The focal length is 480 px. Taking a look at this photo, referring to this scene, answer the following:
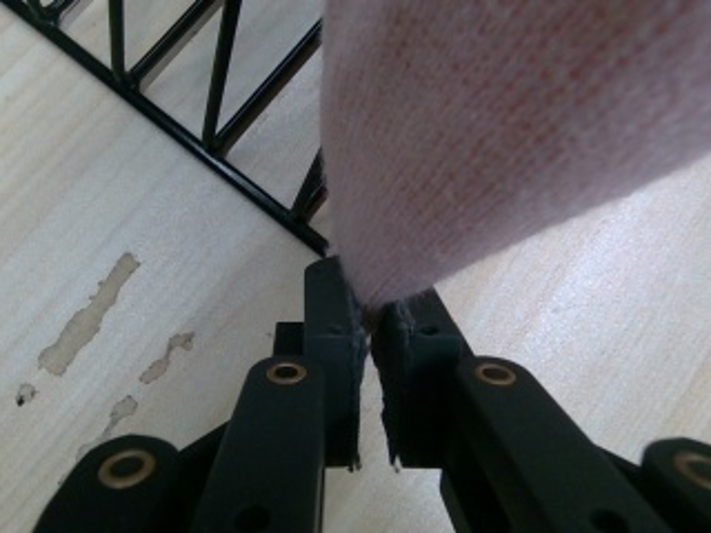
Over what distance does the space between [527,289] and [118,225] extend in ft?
0.389

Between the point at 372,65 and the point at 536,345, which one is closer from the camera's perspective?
the point at 372,65

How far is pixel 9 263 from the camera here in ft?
0.421

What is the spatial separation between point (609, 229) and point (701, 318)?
0.119 feet

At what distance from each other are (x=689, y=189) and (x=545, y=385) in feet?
0.243

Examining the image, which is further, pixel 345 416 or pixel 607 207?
pixel 607 207

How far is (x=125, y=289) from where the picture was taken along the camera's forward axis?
13.1 centimetres

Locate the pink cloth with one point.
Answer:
(516, 123)

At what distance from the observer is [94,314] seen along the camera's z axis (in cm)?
12.9

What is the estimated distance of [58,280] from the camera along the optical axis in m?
0.129

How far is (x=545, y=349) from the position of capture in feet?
0.464

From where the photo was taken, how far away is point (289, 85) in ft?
0.469

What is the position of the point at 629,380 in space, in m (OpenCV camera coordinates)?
(0.078, 0.033, 0.143)

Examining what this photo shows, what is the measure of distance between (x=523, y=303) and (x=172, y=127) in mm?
113

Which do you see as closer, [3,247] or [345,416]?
[345,416]

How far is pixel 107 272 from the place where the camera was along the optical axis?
13.1 centimetres

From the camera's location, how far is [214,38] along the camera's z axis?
0.467 ft

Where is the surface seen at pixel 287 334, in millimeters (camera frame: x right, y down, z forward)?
(-13, 13, 93)
